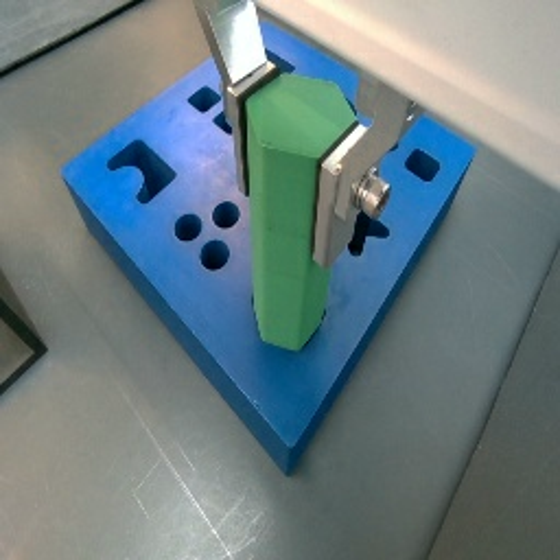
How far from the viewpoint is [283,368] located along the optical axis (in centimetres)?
18.8

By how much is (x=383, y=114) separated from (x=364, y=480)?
0.559 feet

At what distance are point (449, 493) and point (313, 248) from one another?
15.4 centimetres

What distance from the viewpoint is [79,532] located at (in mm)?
196

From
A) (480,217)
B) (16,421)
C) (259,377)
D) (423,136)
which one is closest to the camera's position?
(259,377)

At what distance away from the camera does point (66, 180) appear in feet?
0.825

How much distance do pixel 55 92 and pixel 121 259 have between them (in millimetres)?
237

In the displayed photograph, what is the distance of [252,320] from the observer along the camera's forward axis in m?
0.200

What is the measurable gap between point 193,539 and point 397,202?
0.209 meters

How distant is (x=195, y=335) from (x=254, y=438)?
0.066 metres

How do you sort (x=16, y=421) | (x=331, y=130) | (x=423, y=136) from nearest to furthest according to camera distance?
(x=331, y=130), (x=16, y=421), (x=423, y=136)

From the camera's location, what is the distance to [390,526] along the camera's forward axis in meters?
0.198

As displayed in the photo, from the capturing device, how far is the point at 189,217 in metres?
0.238

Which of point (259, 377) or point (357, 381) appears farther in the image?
point (357, 381)

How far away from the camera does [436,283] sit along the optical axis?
27.0 cm

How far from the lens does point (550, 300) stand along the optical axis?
0.244 m

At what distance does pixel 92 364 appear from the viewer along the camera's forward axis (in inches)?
9.47

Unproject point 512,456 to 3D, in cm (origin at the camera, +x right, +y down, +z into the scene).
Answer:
(13.6, 7.5, 19.3)

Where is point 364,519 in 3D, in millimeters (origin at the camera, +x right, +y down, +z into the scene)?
(53, 106, 199)

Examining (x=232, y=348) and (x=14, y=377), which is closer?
(x=232, y=348)

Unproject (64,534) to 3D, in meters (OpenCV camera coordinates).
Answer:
(-0.121, 0.111, 0.196)

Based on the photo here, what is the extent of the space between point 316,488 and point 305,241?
12.8cm

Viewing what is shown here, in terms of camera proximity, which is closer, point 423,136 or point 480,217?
point 423,136
